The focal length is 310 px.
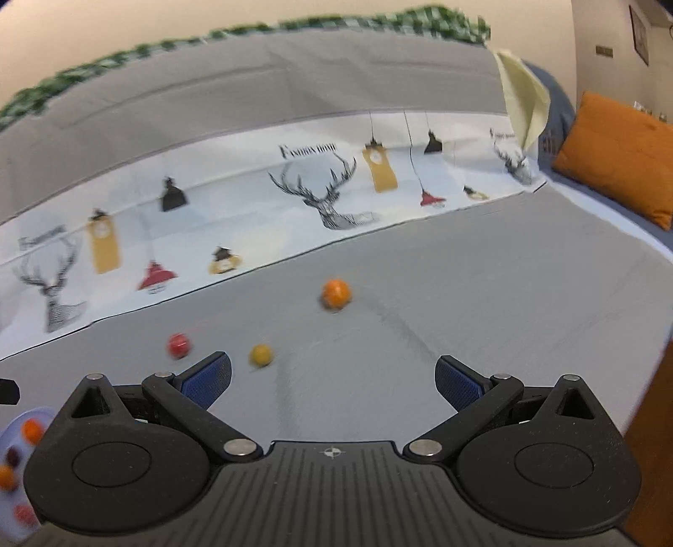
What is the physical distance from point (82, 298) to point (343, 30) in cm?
81.9

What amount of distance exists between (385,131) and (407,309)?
45.5 cm

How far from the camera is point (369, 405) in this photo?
30.0cm

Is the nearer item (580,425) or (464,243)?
(580,425)

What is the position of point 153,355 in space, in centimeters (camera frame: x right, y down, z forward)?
(-24.9, 10.1, 37.6)

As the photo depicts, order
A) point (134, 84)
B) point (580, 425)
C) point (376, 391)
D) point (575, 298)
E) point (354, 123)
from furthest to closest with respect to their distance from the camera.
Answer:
point (354, 123) > point (134, 84) > point (575, 298) > point (376, 391) > point (580, 425)

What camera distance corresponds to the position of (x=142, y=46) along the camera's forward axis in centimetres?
47.8

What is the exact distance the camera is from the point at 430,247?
54.2 centimetres

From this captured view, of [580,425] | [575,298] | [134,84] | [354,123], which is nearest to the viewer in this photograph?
[580,425]

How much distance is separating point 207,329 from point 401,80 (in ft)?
2.246

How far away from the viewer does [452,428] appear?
0.064 metres

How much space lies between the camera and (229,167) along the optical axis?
56.7 centimetres

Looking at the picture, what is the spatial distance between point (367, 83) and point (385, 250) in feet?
1.318

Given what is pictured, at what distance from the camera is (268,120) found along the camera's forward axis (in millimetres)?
571

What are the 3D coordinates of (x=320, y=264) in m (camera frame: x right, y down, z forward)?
(-0.023, -0.029, 0.524)

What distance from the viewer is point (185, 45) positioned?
1.643ft

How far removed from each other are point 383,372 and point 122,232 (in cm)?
54.1

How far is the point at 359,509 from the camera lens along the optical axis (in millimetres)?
41

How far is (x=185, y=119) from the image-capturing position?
0.508 meters

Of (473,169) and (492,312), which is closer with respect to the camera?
(492,312)

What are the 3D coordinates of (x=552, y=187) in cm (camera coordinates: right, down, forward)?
(67.3, -29.4, 76.8)

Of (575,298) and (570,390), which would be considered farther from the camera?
(575,298)

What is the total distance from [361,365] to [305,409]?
0.270 feet
